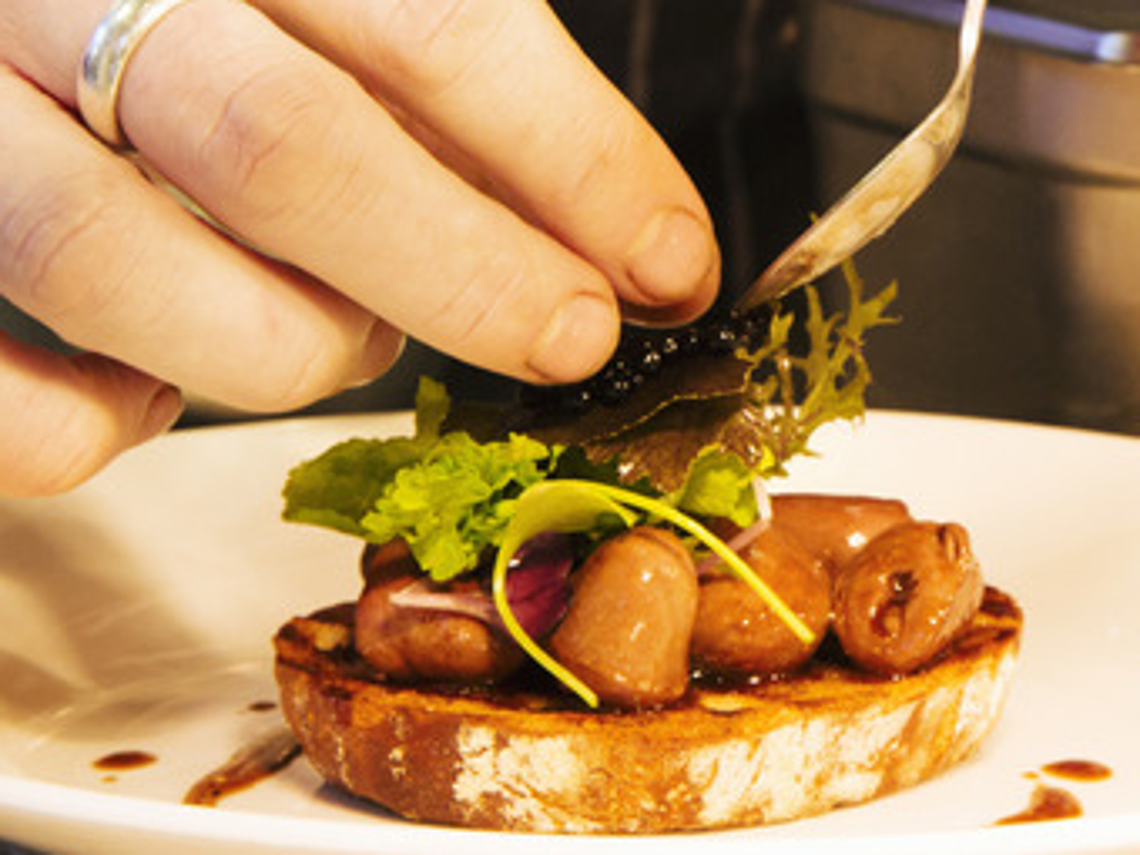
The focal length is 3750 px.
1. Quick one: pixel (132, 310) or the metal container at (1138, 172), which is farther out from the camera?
metal container at (1138, 172)
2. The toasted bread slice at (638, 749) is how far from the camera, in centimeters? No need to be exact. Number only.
60
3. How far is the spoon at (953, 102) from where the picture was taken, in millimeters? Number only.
628
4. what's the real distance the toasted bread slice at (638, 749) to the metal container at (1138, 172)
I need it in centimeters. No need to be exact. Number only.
18
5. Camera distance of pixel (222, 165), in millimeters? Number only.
581
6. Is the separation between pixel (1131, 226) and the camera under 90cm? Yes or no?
Yes
